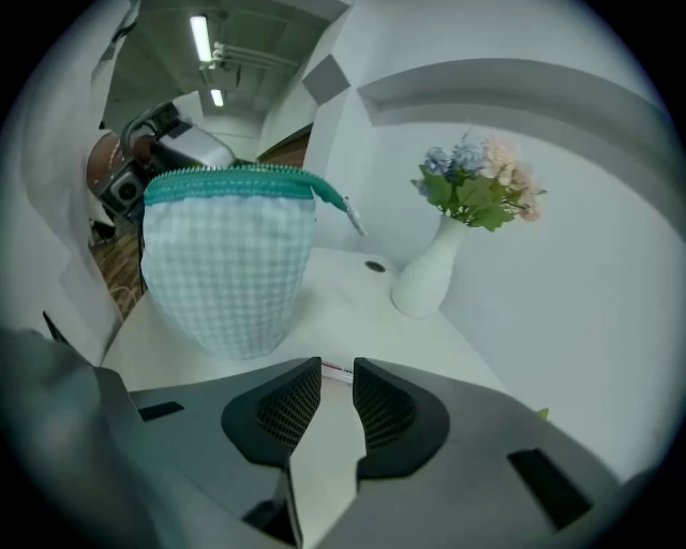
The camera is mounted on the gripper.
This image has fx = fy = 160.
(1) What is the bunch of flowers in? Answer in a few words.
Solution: A white vase
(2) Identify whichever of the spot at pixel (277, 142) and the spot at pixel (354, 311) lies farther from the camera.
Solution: The spot at pixel (277, 142)
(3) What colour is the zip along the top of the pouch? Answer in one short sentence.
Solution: The zip is green.
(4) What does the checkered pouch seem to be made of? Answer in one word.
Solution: Fabric
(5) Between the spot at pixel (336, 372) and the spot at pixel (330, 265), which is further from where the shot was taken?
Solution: The spot at pixel (330, 265)
